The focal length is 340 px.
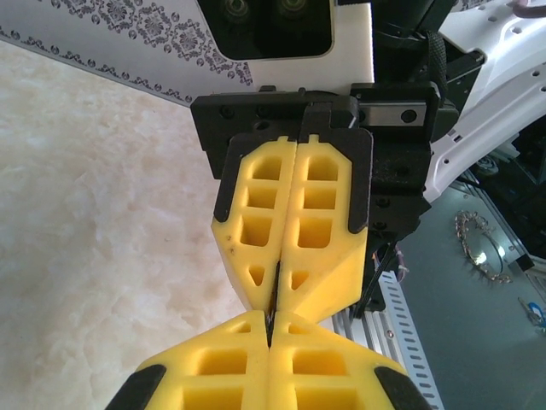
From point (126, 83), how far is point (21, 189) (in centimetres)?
32.4

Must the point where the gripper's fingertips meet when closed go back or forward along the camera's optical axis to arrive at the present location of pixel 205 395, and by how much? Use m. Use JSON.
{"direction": "back", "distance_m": 0.034}

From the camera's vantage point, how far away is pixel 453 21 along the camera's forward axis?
0.252 metres

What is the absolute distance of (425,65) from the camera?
0.204 metres

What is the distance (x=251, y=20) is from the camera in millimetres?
109

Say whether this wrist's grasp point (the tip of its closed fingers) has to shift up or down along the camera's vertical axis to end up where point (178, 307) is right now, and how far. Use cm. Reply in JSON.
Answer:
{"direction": "down", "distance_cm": 6.5}

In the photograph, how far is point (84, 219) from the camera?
1.154 feet

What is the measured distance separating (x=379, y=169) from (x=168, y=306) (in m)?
0.259

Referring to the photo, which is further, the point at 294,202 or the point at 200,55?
the point at 200,55

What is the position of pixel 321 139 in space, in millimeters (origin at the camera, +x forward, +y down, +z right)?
(118, -24, 19)

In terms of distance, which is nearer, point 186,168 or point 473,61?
point 473,61

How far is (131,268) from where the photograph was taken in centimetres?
33.9

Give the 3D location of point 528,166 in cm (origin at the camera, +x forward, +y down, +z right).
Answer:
(321.5, -40.4, 253.2)

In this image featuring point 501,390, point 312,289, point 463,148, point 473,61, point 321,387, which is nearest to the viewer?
point 321,387

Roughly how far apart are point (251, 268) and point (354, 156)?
0.050m

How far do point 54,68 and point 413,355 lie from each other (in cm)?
63.8

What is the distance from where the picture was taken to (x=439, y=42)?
0.200 metres

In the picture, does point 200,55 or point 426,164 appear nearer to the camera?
point 426,164

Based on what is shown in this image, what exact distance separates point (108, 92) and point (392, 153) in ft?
1.626

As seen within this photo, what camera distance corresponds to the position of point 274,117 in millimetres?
137

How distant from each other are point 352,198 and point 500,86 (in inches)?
13.29

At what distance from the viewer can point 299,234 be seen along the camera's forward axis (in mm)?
106

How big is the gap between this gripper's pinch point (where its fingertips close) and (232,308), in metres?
0.276

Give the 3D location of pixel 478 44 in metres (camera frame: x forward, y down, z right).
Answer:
(0.239, -0.117, 0.152)

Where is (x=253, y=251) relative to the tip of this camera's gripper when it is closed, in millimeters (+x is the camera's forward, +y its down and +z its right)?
(10, -21, -5)

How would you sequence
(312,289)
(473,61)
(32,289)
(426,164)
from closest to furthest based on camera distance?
1. (312,289)
2. (426,164)
3. (473,61)
4. (32,289)

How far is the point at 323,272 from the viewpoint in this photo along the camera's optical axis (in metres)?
0.096
